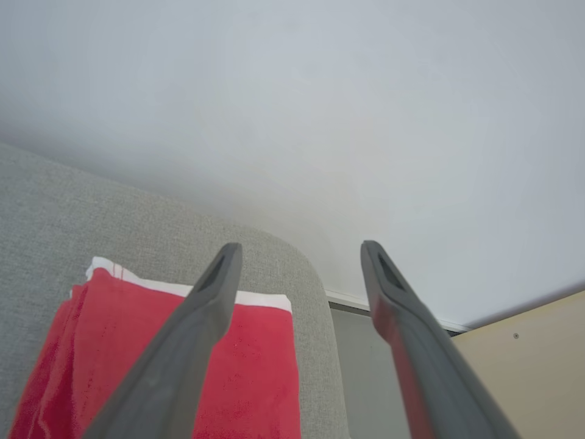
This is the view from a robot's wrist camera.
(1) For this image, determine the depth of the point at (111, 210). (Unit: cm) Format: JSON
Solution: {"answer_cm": 22.9}
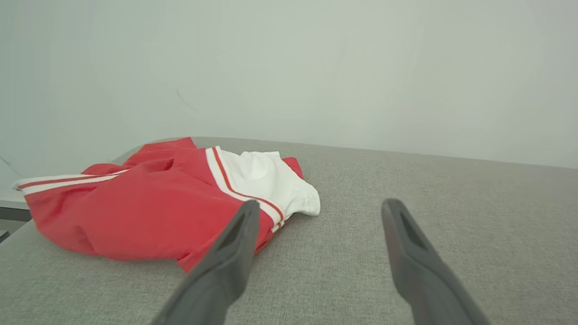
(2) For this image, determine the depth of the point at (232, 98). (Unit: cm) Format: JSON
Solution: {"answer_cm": 64.5}
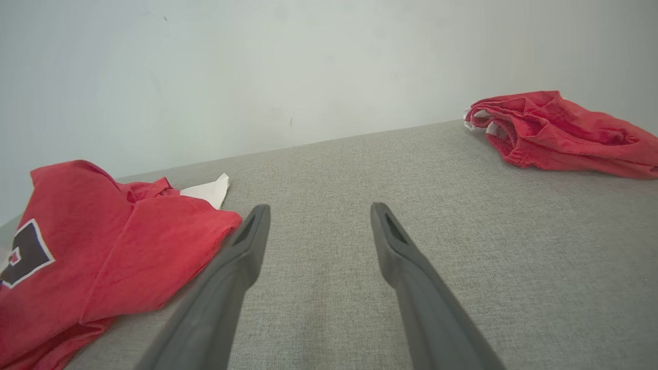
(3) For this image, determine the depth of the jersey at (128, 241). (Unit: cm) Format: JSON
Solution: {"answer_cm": 19.9}
